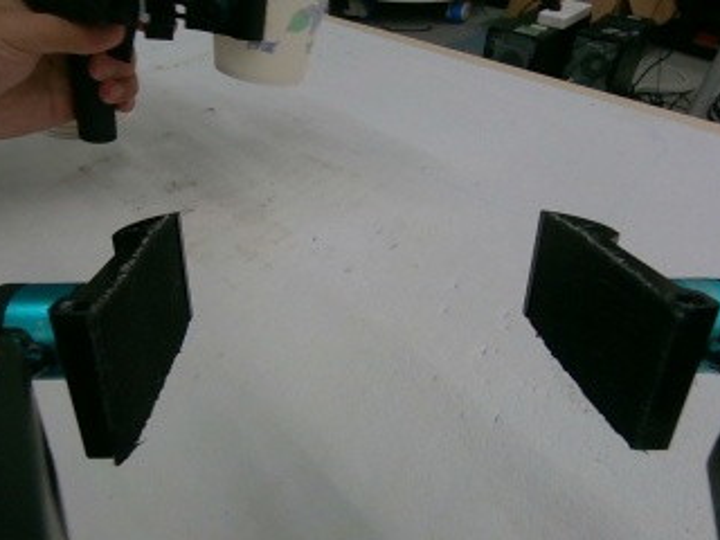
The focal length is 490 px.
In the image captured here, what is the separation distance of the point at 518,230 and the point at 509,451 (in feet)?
0.461

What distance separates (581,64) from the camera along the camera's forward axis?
158.5 centimetres

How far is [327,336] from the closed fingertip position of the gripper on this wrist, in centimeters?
11.4

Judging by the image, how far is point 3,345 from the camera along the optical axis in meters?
0.065

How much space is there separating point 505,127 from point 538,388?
0.242m

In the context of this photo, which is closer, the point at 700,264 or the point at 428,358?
the point at 428,358

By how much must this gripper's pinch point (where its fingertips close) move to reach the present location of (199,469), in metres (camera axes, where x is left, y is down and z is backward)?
(0.058, 0.065, -0.061)

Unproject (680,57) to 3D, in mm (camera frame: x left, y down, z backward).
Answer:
(-1381, -922, -2229)

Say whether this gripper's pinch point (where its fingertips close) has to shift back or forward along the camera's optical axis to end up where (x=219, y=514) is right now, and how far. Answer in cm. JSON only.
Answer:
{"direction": "forward", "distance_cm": 5.0}

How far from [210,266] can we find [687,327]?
0.721ft

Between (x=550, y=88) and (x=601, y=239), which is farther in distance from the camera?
(x=550, y=88)

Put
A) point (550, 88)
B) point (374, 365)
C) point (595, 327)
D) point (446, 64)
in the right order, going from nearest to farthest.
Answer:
point (595, 327) → point (374, 365) → point (550, 88) → point (446, 64)

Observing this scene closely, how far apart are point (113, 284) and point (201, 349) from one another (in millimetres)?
146

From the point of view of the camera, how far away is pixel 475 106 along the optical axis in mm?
413

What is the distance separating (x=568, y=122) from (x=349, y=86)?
0.183 m

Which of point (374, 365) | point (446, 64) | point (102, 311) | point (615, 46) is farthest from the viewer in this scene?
point (615, 46)

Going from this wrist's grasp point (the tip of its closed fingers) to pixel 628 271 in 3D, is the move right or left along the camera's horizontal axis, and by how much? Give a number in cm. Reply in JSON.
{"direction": "right", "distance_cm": 4.6}

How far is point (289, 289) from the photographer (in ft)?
0.803

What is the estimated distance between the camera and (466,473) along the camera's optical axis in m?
0.180

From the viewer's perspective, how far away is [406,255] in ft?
0.883

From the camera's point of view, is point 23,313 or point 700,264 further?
point 700,264

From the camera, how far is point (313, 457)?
0.591 feet

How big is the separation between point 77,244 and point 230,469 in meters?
0.167

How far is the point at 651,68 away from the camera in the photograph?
2.005 metres

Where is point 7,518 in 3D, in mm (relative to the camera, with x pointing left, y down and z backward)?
(32, 23, -42)

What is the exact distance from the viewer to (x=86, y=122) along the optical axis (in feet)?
0.944

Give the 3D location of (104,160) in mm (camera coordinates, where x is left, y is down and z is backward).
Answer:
(181, -77, -330)
